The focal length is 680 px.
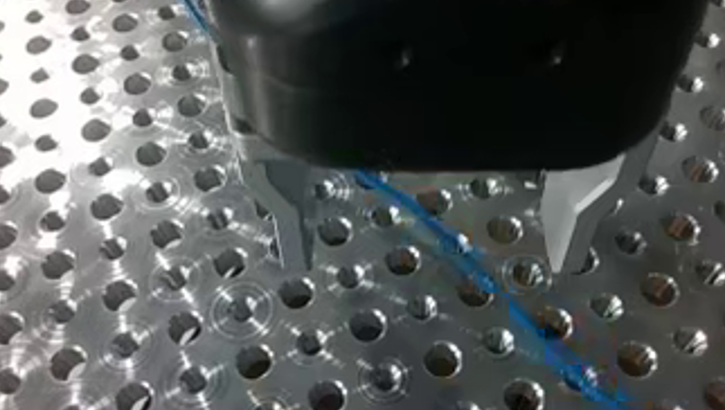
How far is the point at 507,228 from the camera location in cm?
18.1

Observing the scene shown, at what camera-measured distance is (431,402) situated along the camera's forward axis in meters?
0.157

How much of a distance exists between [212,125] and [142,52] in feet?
0.132

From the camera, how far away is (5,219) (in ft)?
0.629

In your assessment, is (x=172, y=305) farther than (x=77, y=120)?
No

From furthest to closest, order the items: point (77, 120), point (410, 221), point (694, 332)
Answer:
point (77, 120), point (410, 221), point (694, 332)

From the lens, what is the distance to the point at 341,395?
163 millimetres

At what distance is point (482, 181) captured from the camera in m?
0.188

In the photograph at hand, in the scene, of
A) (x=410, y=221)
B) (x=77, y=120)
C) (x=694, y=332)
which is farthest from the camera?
(x=77, y=120)

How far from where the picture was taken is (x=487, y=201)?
0.606 feet

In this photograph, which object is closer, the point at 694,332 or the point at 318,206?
the point at 694,332

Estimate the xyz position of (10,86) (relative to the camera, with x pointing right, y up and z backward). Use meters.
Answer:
(-0.110, 0.037, -0.219)

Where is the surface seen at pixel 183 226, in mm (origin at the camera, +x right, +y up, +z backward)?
(-48, -6, -187)

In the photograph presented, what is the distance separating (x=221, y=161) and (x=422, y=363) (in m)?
0.083

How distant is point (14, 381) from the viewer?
0.167 metres

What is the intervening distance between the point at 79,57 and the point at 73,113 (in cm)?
2.4

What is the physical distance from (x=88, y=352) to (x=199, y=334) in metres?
0.026

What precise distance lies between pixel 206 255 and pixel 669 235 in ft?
0.400

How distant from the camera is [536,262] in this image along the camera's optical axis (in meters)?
0.174

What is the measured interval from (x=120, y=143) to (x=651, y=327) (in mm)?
154

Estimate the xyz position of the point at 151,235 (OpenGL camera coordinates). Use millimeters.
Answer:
(-57, -8, -186)

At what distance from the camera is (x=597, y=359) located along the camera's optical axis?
15.9 cm

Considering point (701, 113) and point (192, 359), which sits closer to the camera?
point (192, 359)
